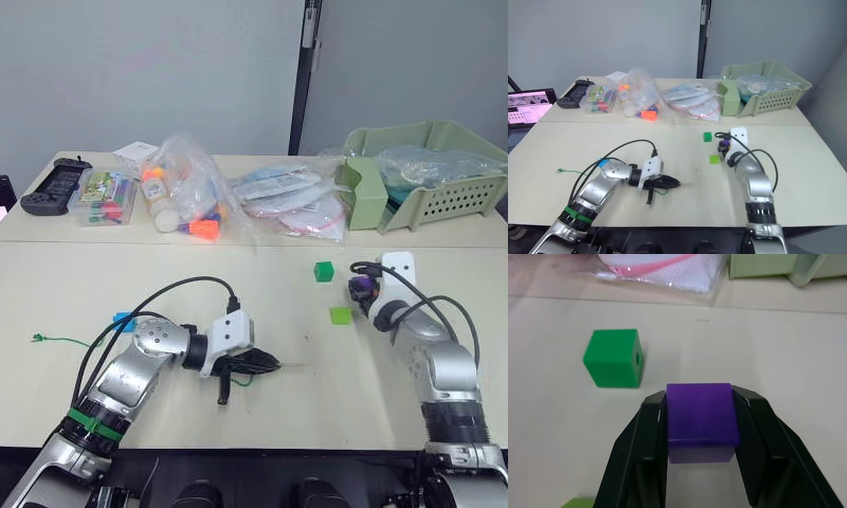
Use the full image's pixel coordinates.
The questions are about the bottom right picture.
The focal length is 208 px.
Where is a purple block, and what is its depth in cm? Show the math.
Location: (702, 412)
Edge pixels: (667, 424), (737, 421)
Size in pixels = sqrt((737 - 667)^2 + (424 - 421)^2) = 70 px
True size ≈ 2.7 cm
Distance from the camera = focal length * true size / size in pixels = 208 * 2.7 / 70 = 8.0 cm
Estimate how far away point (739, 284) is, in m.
0.22
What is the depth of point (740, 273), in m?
0.21
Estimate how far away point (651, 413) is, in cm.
7.0
